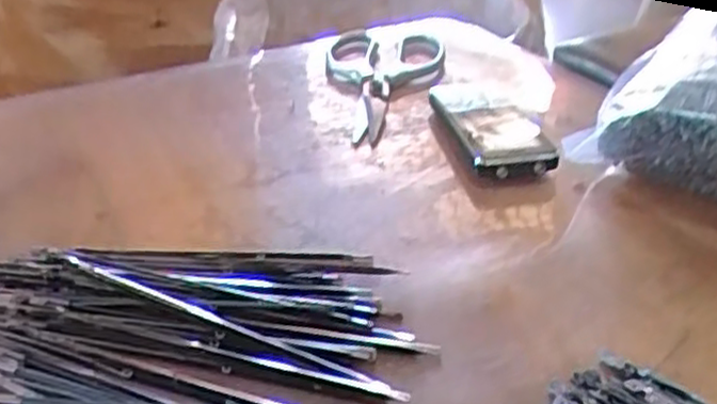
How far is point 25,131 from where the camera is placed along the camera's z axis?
1.887 ft

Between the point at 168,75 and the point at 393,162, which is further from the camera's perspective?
the point at 168,75

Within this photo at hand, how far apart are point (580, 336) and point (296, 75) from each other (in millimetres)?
347

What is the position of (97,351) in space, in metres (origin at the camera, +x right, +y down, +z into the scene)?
(-0.115, 0.066, 0.356)

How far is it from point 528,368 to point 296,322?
0.106 metres

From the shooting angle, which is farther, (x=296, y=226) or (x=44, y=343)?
(x=296, y=226)

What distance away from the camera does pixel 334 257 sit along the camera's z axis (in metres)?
0.419

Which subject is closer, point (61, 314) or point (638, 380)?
point (638, 380)

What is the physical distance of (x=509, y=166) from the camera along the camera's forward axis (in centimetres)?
48.5

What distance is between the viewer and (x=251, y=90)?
642 mm

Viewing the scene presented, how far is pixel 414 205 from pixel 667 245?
0.139 meters

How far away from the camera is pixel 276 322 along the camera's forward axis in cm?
36.7

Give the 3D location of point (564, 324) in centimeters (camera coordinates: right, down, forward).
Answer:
(9.8, 5.8, 38.0)

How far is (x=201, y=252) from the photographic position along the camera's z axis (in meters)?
0.425

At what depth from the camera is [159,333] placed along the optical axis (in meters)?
0.361

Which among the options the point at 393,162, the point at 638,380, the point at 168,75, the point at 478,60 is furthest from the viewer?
the point at 478,60

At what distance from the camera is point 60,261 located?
1.293 feet

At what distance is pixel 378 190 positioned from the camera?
48.6 cm

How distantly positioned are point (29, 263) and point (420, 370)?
0.202 m

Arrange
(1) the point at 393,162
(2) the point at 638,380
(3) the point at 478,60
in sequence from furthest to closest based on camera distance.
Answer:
(3) the point at 478,60 → (1) the point at 393,162 → (2) the point at 638,380

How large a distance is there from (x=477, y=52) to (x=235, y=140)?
0.353 metres

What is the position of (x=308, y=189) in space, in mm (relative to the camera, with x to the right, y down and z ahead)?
(-31, -8, 495)

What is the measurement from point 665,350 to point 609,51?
15.95 inches
